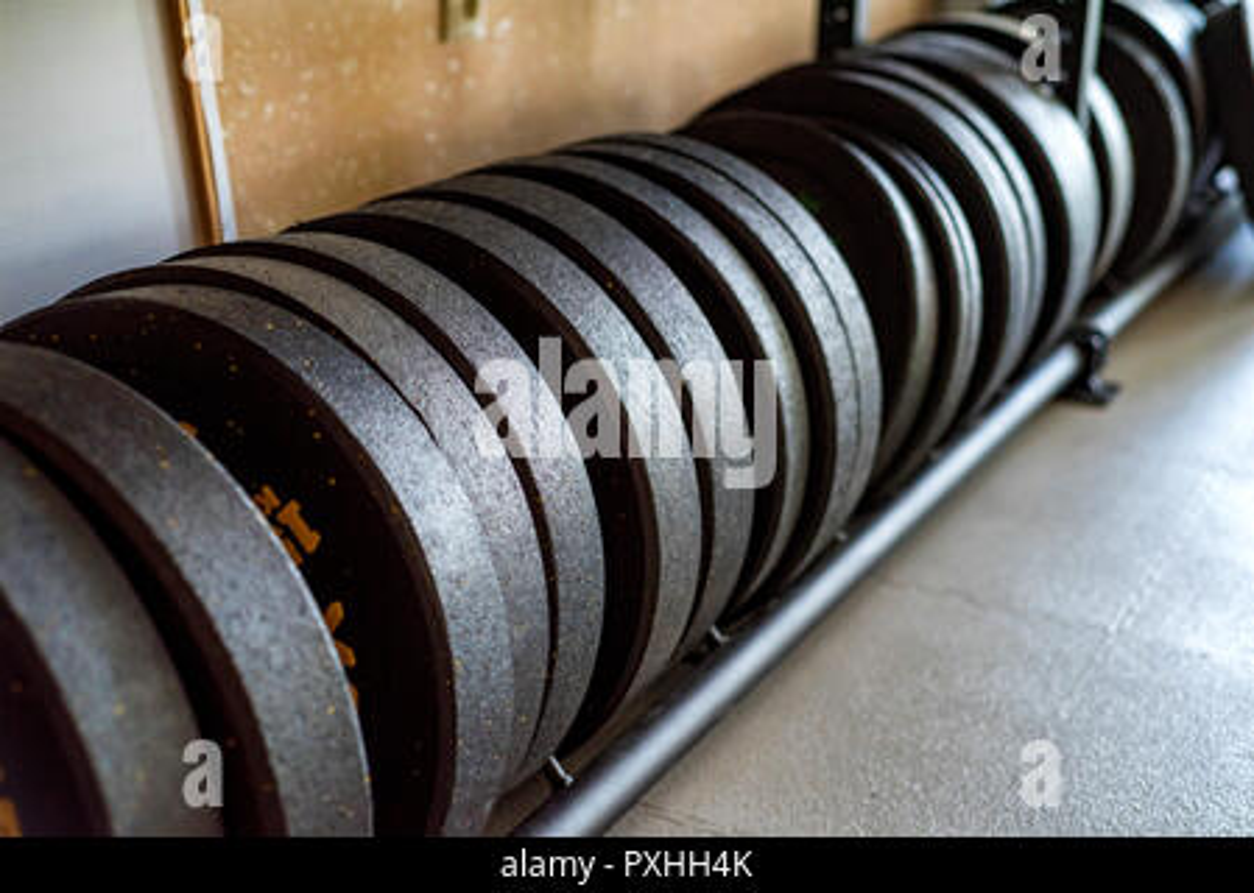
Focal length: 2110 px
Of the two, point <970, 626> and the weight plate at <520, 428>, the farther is point <970, 626>.
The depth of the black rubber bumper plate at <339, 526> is 1.4 meters.
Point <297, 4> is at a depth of 1.9 meters.
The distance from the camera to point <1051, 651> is 2.0 meters.
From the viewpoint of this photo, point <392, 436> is 1.4 meters away.
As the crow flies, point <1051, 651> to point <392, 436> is 0.9 meters.
